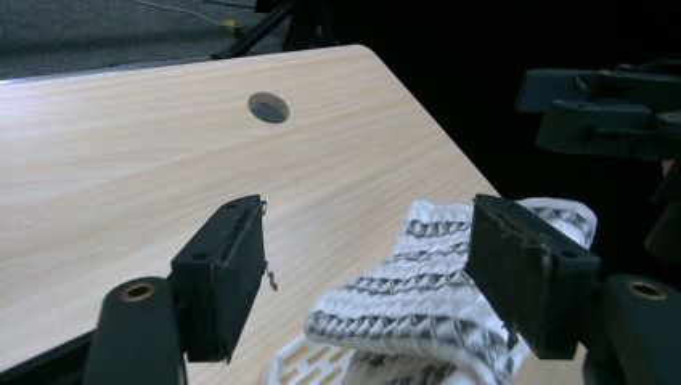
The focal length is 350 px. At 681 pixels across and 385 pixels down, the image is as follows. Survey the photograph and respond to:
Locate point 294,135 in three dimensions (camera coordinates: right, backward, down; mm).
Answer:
(-53, -402, -66)

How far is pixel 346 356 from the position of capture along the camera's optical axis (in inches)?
10.98

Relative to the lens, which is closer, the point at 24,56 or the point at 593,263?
the point at 593,263

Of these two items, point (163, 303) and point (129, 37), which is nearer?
point (163, 303)

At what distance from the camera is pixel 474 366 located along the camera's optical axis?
4.27 inches

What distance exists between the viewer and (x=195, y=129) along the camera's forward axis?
35.0 cm

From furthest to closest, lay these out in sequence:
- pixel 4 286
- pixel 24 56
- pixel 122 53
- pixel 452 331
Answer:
1. pixel 122 53
2. pixel 24 56
3. pixel 4 286
4. pixel 452 331

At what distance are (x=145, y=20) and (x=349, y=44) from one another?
2.490ft

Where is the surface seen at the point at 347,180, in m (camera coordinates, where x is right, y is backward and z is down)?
(0.008, -0.399, -0.014)

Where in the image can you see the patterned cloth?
[416, 295]

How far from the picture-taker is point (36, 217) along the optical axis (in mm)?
251

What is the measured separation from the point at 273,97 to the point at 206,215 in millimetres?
185

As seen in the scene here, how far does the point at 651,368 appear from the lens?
1.86 inches

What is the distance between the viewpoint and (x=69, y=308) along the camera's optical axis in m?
0.231

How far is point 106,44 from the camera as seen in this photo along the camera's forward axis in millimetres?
1149

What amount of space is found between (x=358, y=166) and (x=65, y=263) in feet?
0.952

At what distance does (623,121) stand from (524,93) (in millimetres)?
60

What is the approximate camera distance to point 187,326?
0.069 meters
